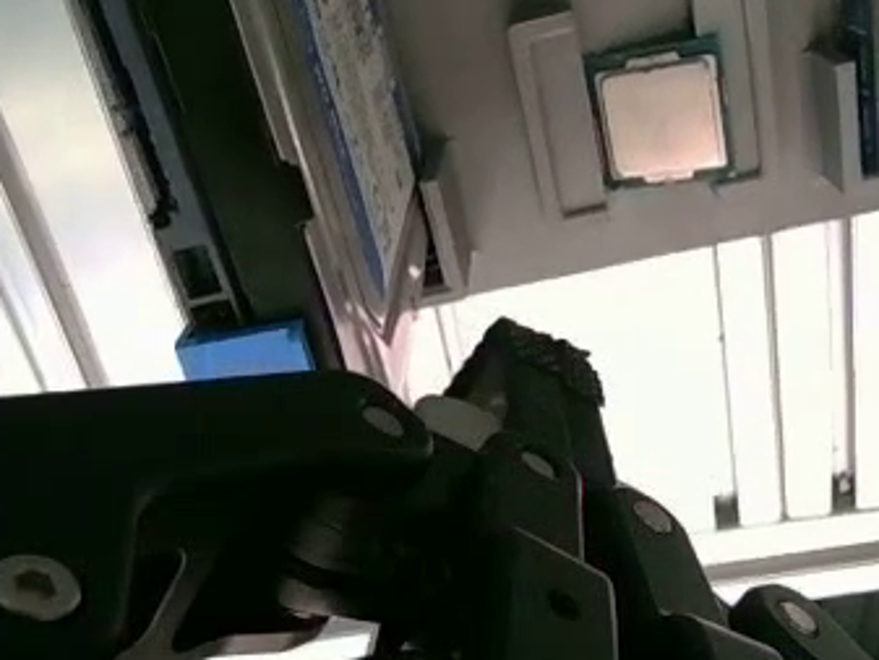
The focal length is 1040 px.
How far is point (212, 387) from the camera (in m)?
0.10
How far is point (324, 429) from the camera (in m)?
0.10
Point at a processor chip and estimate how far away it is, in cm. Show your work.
Location: (661, 103)
Edges: (654, 54), (668, 181)
Size in pixels = √((668 − 654)² + (181 − 54)²) = 128 px
Actual size ≈ 3.4 cm
Depth = focal length × actual size / size in pixels = 1040 × 3.4 / 128 = 27.6 cm
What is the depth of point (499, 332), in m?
0.16
